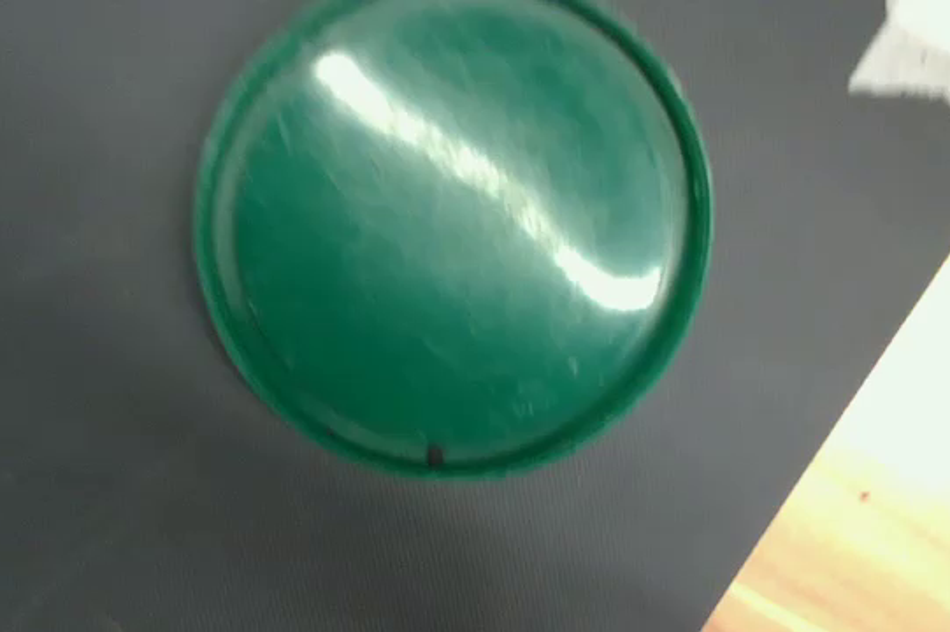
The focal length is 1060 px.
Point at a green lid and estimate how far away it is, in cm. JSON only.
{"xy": [452, 229], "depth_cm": 18.7}
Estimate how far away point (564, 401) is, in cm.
19.4
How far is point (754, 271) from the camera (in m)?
0.196
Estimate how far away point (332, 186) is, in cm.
18.4
